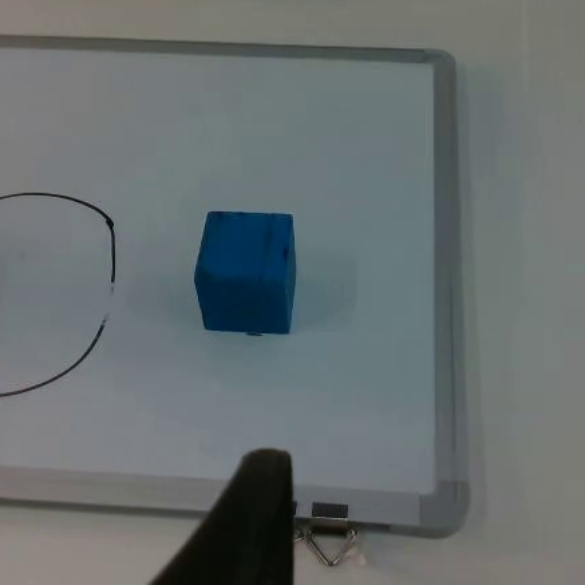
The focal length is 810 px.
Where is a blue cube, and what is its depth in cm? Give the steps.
Position in the image: (245, 273)
Edge pixels: (244, 212), (244, 332)
Size in the image = 332 - 212 = 120 px
True size ≈ 6.9 cm
Depth = focal length · true size / size in the image = 810 · 6.9 / 120 = 46.6 cm
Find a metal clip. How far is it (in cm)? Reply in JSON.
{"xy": [328, 532], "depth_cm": 40.3}
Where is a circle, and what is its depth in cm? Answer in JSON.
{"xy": [8, 293], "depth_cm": 49.8}
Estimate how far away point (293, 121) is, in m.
0.598
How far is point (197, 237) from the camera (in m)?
0.525
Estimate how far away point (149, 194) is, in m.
0.551
